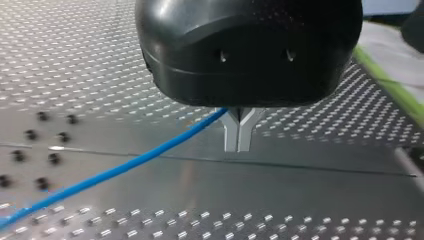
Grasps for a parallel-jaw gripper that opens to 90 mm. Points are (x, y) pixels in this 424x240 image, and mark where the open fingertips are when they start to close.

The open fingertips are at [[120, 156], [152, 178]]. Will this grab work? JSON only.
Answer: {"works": true}

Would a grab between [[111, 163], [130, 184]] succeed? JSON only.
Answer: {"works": true}

